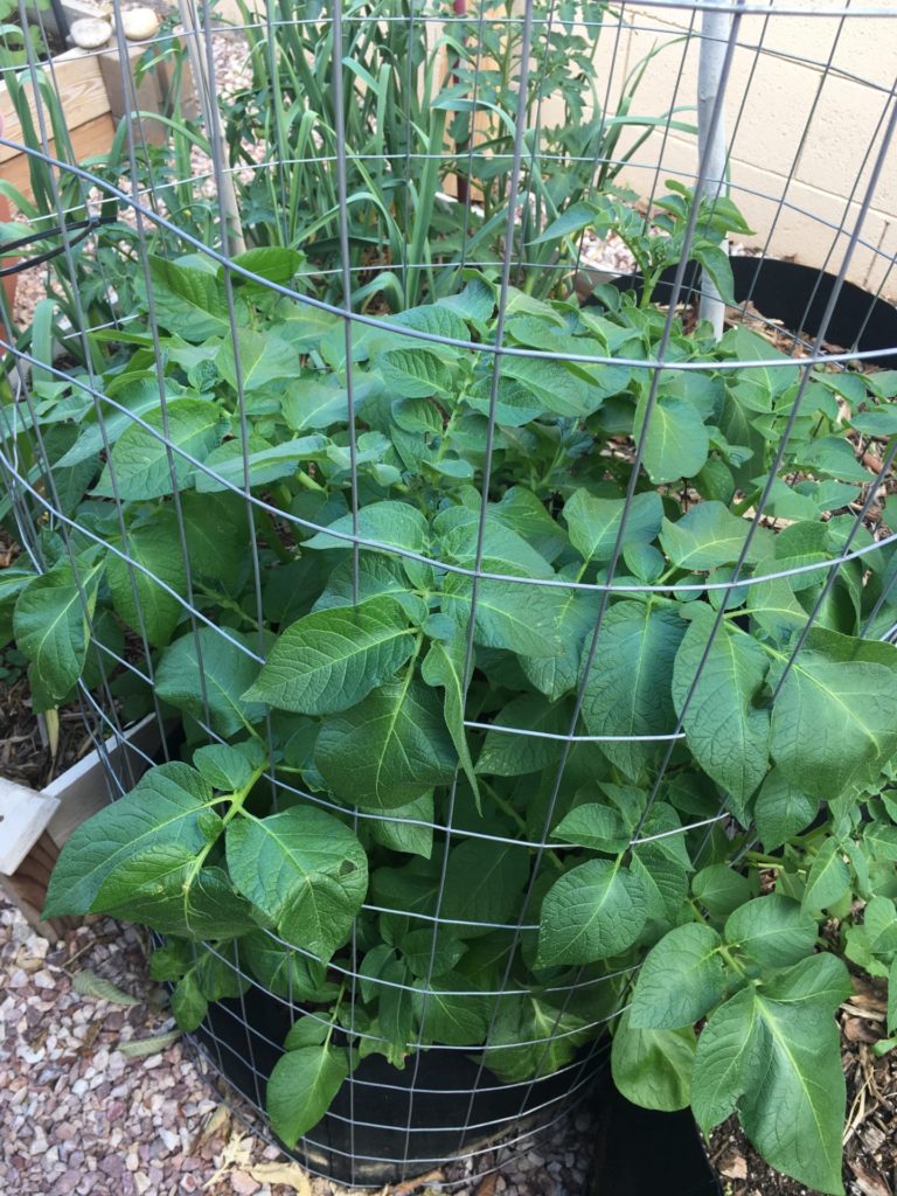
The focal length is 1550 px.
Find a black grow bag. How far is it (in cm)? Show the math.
Pixel: (390, 1098)
Opposite edges: (210, 1062), (605, 1091)
Apparent size = √((605 − 210)² + (1091 − 1062)²) = 396 px
Real size ≈ 30.6 cm
Depth = focal length × real size ÷ apparent size = 1550 × 30.6 ÷ 396 = 119.8 cm
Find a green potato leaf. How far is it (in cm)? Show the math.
Pixel: (335, 658)
Opposite edges: (245, 700), (407, 621)
Apparent size = √((407 − 245)² + (700 − 621)²) = 180 px
Real size ≈ 9.9 cm
Depth = focal length × real size ÷ apparent size = 1550 × 9.9 ÷ 180 = 85.2 cm
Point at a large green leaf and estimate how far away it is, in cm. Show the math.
Pixel: (723, 703)
Opposite edges: (706, 607), (744, 818)
Apparent size = √((744 − 706)² + (818 − 607)²) = 214 px
Real size ≈ 12.0 cm
Depth = focal length × real size ÷ apparent size = 1550 × 12.0 ÷ 214 = 86.9 cm
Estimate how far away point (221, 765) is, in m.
0.942
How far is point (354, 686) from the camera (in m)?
0.855
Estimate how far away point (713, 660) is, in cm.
87.0
